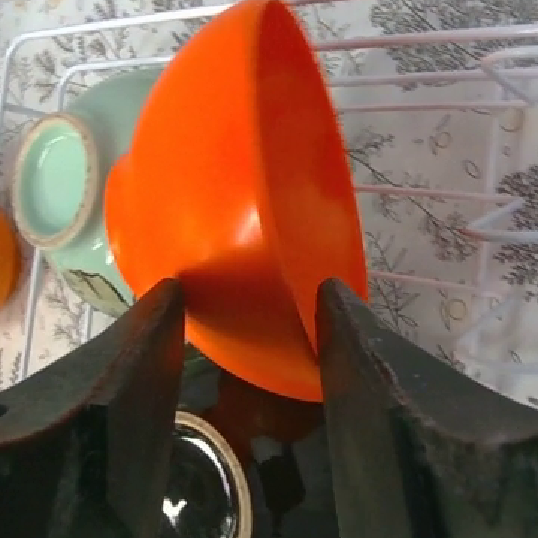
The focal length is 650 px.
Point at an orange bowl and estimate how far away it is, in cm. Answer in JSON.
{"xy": [227, 202], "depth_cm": 13.3}
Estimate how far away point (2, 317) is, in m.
0.401
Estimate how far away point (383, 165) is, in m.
0.262
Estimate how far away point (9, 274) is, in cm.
38.1
